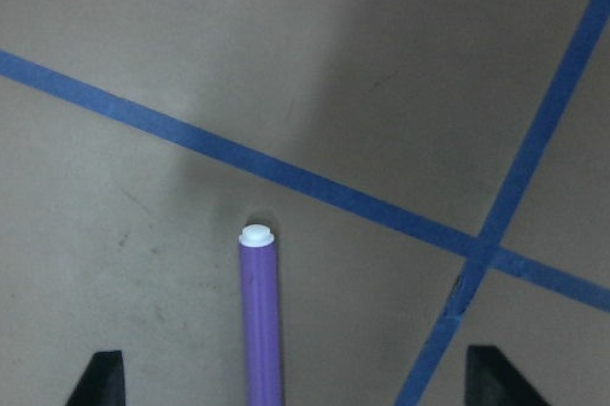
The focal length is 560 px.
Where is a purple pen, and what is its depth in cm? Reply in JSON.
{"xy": [257, 239], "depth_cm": 23.3}
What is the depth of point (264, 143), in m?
0.237
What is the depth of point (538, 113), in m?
0.229
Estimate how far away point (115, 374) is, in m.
0.135
